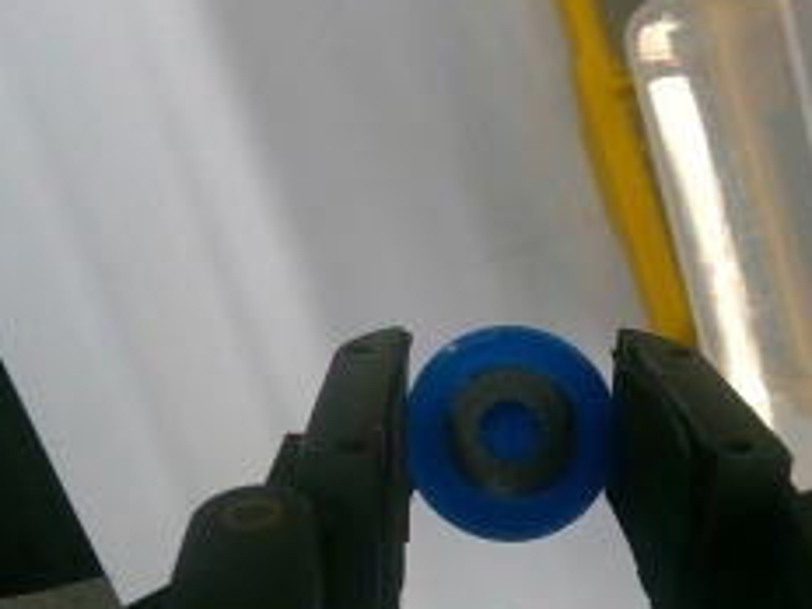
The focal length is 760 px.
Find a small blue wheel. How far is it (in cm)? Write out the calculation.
Position in the image: (509, 400)
Endpoints: (511, 327), (511, 540)
Apparent size = 540 - 327 = 213 px
True size ≈ 2.9 cm
Depth = focal length * true size / apparent size = 760 * 2.9 / 213 = 10.3 cm
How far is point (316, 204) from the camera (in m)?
0.346
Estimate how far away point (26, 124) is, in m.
0.317
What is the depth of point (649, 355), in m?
0.100
